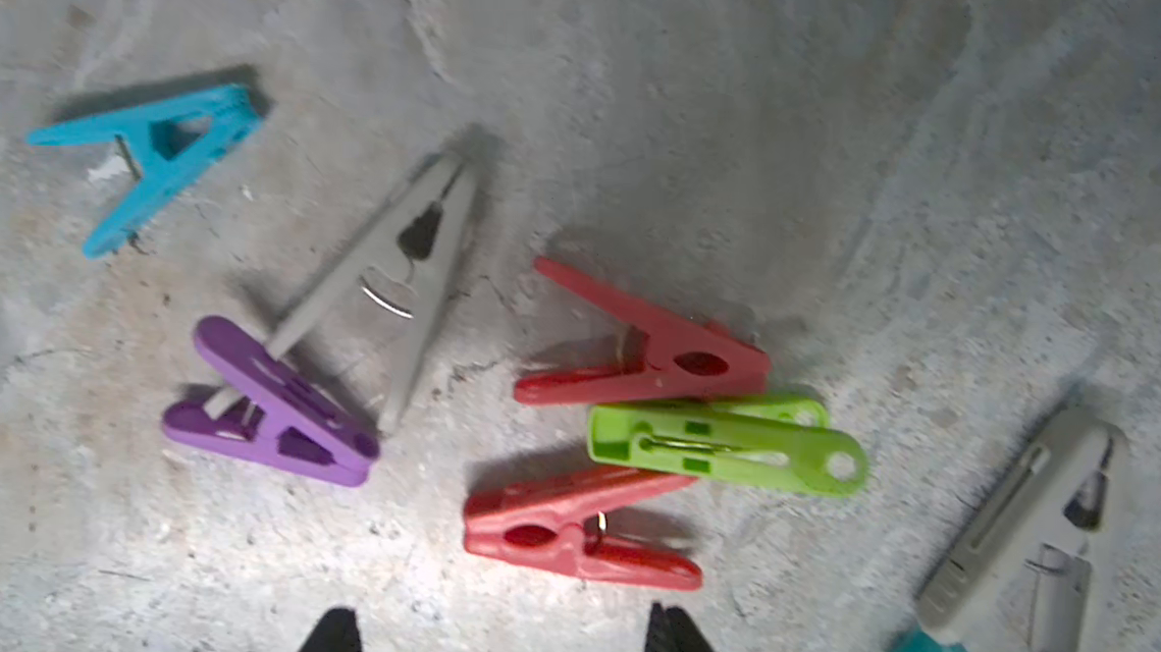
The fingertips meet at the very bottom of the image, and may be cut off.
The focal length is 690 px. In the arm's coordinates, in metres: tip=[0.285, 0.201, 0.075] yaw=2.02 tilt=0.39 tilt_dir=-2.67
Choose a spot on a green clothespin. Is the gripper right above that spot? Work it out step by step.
Green clothespin: pixel (724, 445)
Where the gripper would land: (488, 458)
Error right in the image ≈ 0.050 m
Error up in the image ≈ 0.009 m
Image right, in the arm's axes = (cos(yaw), sin(yaw)) = (cos(2.02), sin(2.02)) = (-0.434, 0.901)
Image up, in the arm's axes = (-sin(yaw), cos(yaw)) = (-0.901, -0.434)
Move = error right × image right + error up × image up = 0.050 × (-0.434, 0.901) + 0.009 × (-0.901, -0.434) = (-0.030, 0.041) m
Target = tip + move = (0.285, 0.201) + (-0.030, 0.041) = (0.255, 0.242) m
Distance to move = √((-0.030)² + 0.041²) = 0.051 m
Lined up (within 0.02 m)? 0.051 ≥ 0.02, so no
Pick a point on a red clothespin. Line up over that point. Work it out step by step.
Red clothespin: pixel (576, 532)
Where the gripper would land: (488, 458)
Error right in the image ≈ 0.020 m
Error up in the image ≈ -0.012 m
Image right, in the arm's axes = (cos(yaw), sin(yaw)) = (cos(2.02), sin(2.02)) = (-0.434, 0.901)
Image up, in the arm's axes = (-sin(yaw), cos(yaw)) = (-0.901, -0.434)
Move = error right × image right + error up × image up = 0.020 × (-0.434, 0.901) + (-0.012) × (-0.901, -0.434) = (0.002, 0.023) m
Target = tip + move = (0.285, 0.201) + (0.002, 0.023) = (0.287, 0.224) m
Distance to move = √(0.002² + 0.023²) = 0.023 m
Lined up already (within 0.02 m)? 0.023 ≥ 0.02, so no
